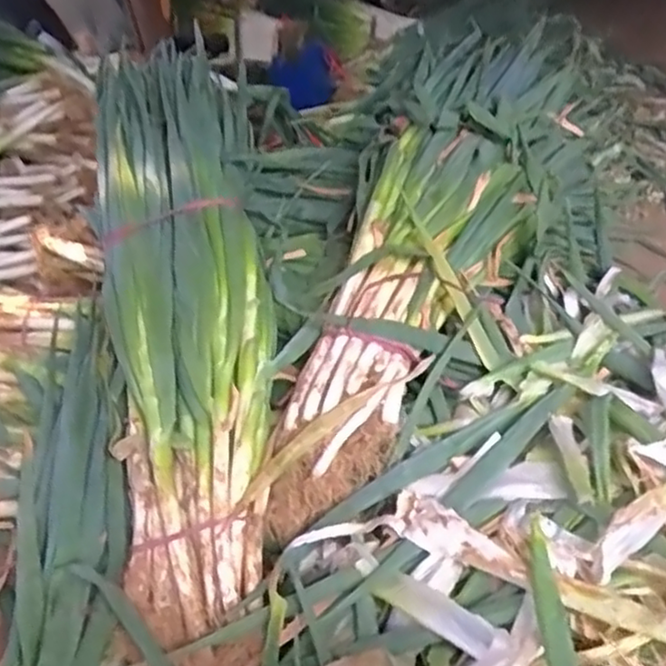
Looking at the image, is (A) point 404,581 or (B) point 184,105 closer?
(A) point 404,581

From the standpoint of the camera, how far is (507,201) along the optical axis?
3.784 ft

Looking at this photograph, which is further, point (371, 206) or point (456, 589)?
point (371, 206)

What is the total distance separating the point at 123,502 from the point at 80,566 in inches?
5.67

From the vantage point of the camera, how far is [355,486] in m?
0.967

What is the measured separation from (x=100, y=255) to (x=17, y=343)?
25.1 cm

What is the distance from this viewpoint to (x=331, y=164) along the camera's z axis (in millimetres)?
1349

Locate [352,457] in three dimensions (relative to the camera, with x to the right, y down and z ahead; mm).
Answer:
(28, 173, 961)

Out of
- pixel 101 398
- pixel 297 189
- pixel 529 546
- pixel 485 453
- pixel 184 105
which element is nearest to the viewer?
pixel 529 546

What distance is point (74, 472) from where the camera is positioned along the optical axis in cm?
100.6

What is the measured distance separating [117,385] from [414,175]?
57.9cm

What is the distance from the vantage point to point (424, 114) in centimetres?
117.1

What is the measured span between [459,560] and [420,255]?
0.456 metres

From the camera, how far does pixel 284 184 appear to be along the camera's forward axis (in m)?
1.386

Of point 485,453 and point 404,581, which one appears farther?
point 485,453

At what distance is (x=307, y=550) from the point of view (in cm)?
93.9

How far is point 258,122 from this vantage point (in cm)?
239.3

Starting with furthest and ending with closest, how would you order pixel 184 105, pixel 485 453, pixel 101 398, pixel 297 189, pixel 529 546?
pixel 297 189 > pixel 184 105 > pixel 101 398 > pixel 485 453 > pixel 529 546

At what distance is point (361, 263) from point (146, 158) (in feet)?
1.388

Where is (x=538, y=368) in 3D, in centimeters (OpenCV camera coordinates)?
(30.7, 5.3, 103.6)

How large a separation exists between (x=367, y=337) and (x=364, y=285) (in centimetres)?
8.3

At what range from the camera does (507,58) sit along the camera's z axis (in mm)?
1351

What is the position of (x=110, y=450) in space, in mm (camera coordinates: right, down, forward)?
(-323, 171, 991)
